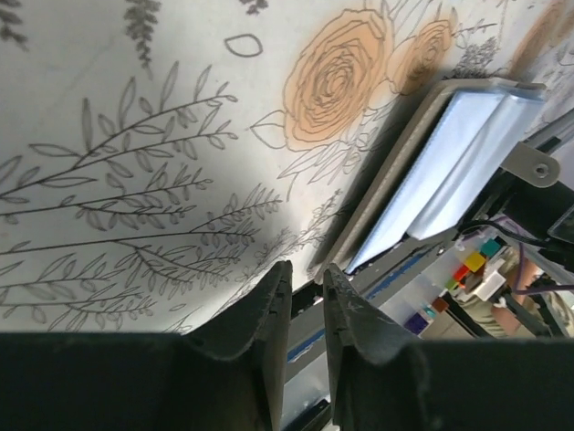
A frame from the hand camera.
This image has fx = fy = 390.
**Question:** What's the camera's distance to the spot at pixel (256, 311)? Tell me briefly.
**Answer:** Estimated at 9.3 centimetres.

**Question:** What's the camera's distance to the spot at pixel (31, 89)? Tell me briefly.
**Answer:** Estimated at 5.8 centimetres.

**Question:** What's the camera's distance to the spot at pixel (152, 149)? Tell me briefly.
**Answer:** Estimated at 7.9 centimetres.

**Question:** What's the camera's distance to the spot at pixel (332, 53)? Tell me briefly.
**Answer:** Estimated at 9.5 centimetres.

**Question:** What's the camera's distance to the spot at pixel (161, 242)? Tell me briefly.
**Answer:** Estimated at 10.0 centimetres.

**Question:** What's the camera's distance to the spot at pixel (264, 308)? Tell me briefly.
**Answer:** Estimated at 9.6 centimetres.

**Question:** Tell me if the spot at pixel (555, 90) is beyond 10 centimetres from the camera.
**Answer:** Yes

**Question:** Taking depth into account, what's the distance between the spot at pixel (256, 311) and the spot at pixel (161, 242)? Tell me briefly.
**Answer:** About 3.0 centimetres.

